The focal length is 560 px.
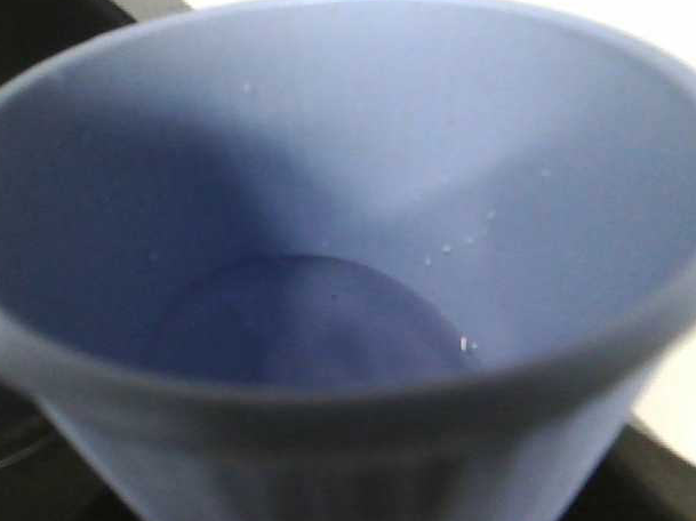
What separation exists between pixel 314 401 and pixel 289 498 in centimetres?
1.4

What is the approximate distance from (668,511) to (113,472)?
0.246 feet

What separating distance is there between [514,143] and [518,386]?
55 millimetres

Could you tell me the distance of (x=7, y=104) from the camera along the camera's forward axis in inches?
3.41

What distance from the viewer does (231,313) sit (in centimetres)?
13.2

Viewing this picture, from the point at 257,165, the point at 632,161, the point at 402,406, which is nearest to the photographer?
the point at 402,406

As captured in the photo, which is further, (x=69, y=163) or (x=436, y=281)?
(x=436, y=281)

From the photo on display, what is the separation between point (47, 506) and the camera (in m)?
0.073

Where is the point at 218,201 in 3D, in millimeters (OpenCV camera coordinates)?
(-29, -13, 125)

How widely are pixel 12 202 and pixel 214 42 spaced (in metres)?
0.047

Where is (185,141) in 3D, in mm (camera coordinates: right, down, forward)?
(-33, -24, 115)

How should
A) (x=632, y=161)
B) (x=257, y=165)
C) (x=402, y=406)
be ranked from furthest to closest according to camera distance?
(x=257, y=165)
(x=632, y=161)
(x=402, y=406)

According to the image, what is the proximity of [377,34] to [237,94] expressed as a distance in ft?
0.102

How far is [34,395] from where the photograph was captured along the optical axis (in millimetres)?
87

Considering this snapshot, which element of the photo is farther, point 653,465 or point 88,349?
point 88,349

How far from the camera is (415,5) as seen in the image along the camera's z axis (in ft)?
0.360

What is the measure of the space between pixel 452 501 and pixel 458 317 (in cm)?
6.1

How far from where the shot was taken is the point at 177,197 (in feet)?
0.389

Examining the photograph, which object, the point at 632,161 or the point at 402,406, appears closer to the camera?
the point at 402,406

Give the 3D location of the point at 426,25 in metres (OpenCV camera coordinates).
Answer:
(0.016, -0.047, 0.111)

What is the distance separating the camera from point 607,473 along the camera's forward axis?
8.1 centimetres

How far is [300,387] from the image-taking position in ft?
0.425

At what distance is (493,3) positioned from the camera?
0.107 m
